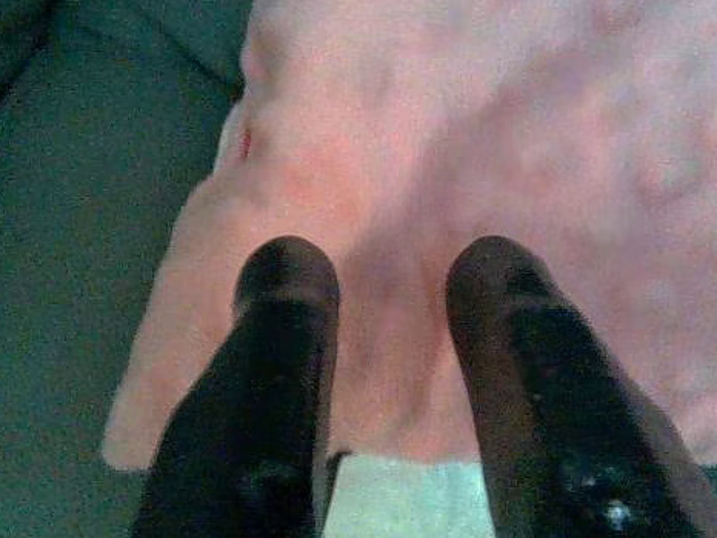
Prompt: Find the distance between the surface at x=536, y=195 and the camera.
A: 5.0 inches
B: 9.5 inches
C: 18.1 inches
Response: A

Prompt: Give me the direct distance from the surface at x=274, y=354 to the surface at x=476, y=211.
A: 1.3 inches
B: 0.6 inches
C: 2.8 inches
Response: C

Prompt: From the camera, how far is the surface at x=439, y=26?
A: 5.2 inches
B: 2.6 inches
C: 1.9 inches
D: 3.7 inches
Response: A

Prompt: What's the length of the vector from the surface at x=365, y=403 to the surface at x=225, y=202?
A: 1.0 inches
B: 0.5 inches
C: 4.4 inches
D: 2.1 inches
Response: D

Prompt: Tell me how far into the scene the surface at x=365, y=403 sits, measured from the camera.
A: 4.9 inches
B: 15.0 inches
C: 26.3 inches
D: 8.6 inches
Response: A

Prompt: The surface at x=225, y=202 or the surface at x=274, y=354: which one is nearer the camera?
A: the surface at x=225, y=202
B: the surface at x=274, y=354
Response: B

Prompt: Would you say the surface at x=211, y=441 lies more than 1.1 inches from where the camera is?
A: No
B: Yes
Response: B

